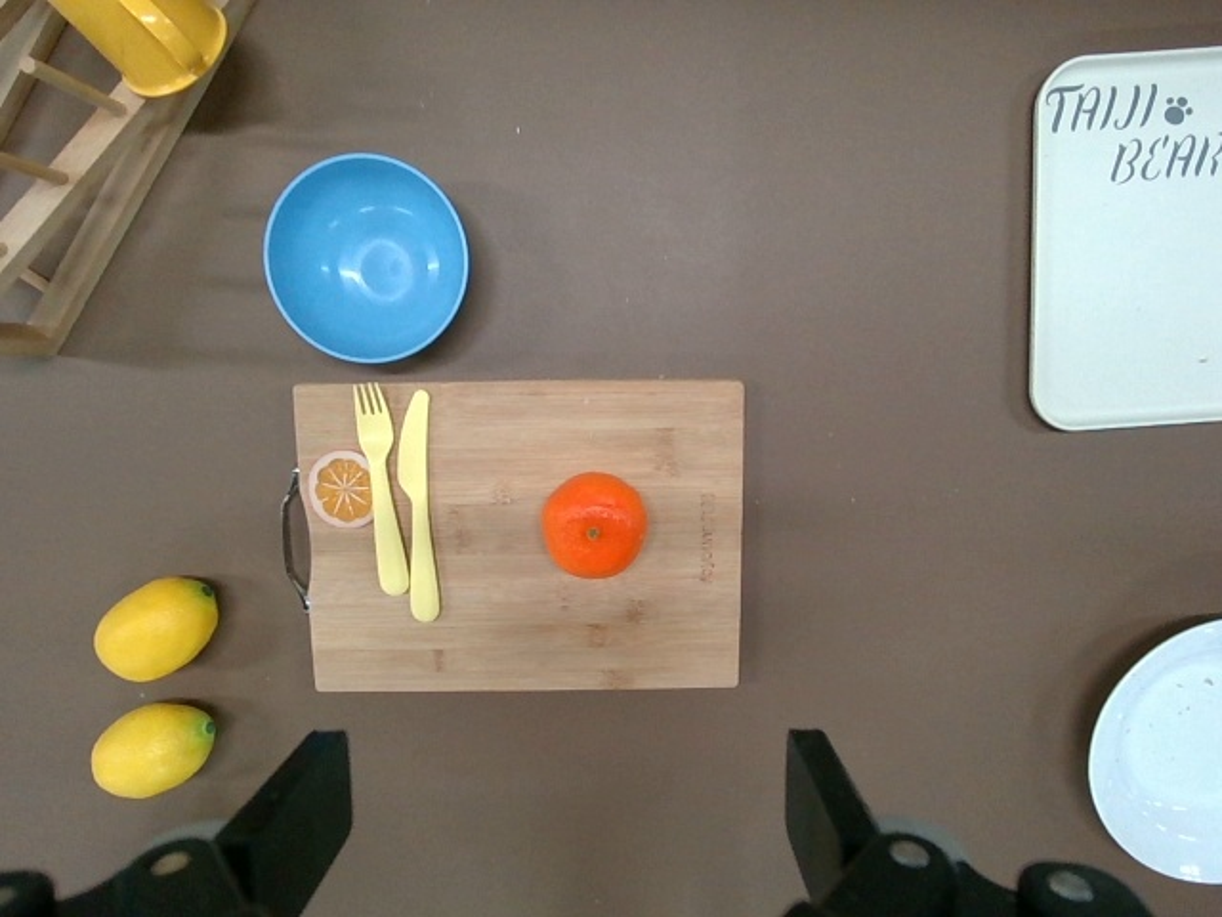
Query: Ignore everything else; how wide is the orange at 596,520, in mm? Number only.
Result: 71
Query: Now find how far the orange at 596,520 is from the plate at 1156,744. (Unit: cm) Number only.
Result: 49.8
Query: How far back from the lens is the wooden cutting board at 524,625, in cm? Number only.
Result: 56.7
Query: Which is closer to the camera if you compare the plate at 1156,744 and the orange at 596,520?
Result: orange
